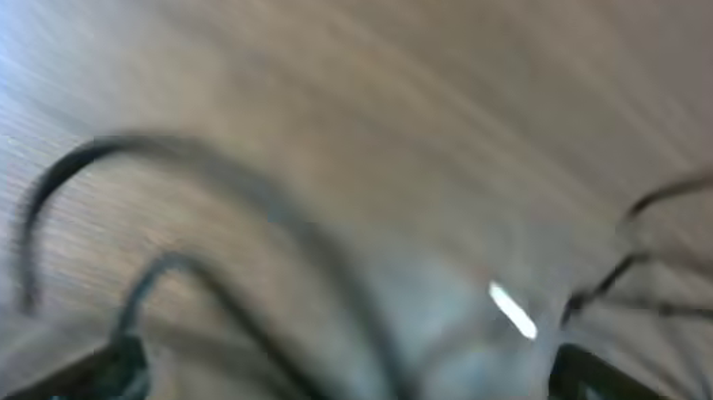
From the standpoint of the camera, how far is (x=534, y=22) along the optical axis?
9.77 inches

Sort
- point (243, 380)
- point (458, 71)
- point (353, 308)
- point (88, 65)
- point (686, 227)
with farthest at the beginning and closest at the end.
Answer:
point (686, 227) → point (458, 71) → point (353, 308) → point (243, 380) → point (88, 65)

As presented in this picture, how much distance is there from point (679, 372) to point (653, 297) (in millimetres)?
66

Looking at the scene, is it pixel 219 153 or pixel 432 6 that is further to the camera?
pixel 432 6

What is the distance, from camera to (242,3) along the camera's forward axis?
18.3 cm

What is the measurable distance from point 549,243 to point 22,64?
10.31 inches

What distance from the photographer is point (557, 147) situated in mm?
257

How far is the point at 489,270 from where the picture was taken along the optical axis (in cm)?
23.9

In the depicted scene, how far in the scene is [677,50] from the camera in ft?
0.990

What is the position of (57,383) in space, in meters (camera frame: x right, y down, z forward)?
(-0.047, 0.029, 0.068)

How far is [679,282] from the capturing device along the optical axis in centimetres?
31.0

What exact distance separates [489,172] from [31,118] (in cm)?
20.4

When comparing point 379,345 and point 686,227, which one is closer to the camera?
point 379,345

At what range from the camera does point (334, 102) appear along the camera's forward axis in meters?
0.200

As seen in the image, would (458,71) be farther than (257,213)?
Yes

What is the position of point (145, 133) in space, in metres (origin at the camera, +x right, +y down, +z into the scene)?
(-0.081, -0.025, 0.168)

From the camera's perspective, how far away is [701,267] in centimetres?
32.1

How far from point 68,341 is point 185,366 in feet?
0.142

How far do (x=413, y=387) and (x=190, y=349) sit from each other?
0.111 m

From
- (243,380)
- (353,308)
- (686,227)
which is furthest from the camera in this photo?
(686,227)

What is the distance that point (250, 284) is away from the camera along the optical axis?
0.186 meters

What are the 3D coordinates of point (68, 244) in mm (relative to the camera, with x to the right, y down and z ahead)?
(-105, 16, 159)

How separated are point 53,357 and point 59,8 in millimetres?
126
